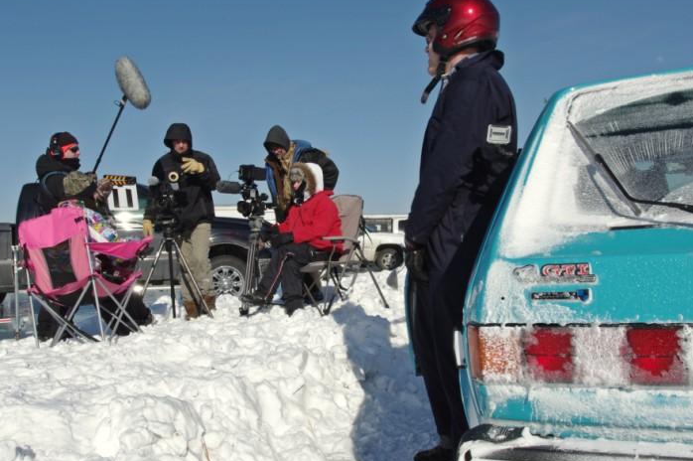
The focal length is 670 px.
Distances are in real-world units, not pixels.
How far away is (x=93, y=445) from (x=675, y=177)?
2687mm

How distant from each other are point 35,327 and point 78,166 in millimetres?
1714

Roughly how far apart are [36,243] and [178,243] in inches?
74.0

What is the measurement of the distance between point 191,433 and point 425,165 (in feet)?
5.72

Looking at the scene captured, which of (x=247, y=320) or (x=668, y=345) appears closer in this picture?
(x=668, y=345)

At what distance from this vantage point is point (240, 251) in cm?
999

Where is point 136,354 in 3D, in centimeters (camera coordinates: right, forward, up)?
(-150, 473, -89)

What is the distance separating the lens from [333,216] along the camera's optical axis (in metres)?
7.43

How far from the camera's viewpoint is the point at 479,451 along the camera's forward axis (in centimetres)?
184

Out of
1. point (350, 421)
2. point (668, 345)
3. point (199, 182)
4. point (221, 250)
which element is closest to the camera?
point (668, 345)

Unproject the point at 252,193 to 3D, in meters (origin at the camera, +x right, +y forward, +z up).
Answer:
(-1.08, 7.65, 0.43)

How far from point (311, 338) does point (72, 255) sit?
2.18m

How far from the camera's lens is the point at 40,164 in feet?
20.2

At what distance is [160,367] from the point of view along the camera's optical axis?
14.4 feet

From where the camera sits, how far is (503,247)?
2.04 meters

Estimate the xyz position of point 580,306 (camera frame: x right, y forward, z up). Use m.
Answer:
(0.64, 1.84, -0.21)

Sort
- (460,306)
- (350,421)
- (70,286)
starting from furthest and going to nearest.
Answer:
1. (70,286)
2. (350,421)
3. (460,306)

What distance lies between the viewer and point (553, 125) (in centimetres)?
243

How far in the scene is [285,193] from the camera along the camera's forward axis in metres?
7.94

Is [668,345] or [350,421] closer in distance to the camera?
[668,345]

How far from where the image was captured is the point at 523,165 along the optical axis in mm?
2311

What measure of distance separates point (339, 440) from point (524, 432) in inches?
89.5

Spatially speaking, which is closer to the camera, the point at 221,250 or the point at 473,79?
the point at 473,79
